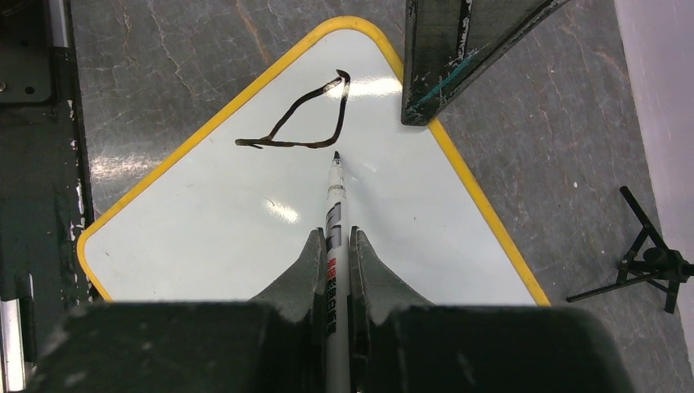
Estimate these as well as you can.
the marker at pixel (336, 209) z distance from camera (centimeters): 15.0
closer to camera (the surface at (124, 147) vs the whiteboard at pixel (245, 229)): whiteboard at pixel (245, 229)
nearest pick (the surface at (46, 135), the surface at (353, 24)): surface at (353, 24)
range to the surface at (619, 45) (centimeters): 52.6
